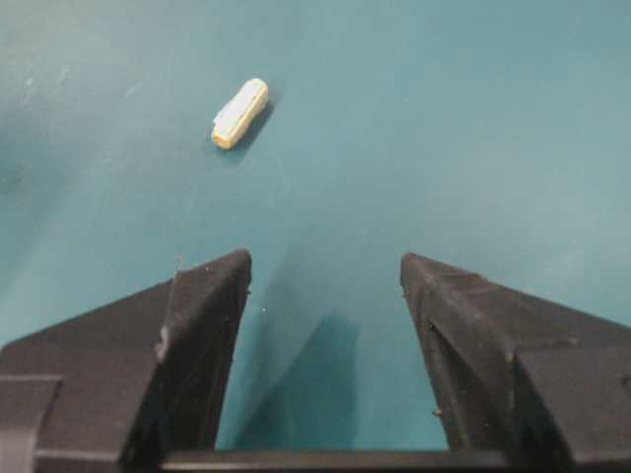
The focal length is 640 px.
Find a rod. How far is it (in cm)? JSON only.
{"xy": [242, 112], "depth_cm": 18.9}
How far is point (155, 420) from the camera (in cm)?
9.5
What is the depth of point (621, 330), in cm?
9.3
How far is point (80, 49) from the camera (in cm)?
19.2
